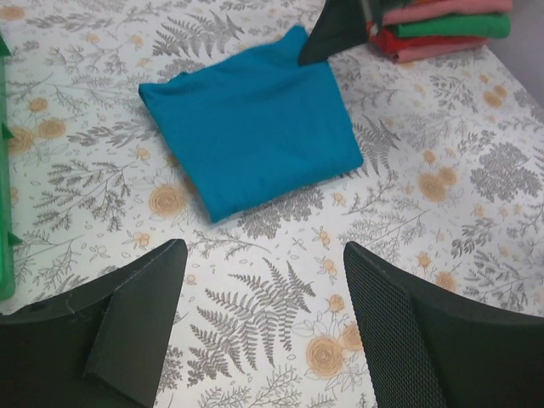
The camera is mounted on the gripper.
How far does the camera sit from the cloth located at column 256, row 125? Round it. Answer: 16 in
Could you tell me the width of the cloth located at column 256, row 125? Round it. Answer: 9 in
